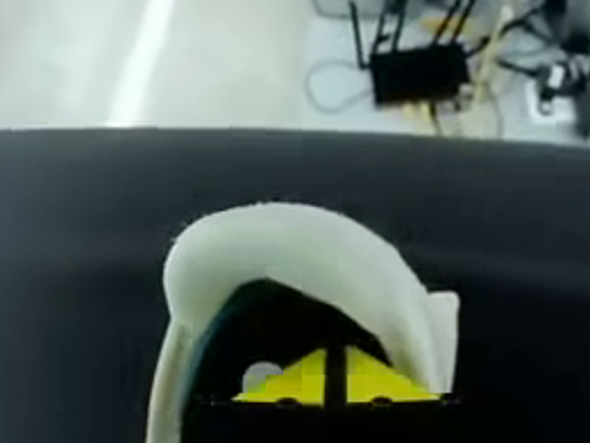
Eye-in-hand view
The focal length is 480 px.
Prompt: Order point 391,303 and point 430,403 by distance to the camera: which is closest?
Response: point 430,403

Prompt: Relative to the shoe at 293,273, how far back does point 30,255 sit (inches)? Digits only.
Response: 4.9

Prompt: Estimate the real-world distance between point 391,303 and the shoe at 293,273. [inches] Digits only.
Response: 1.0

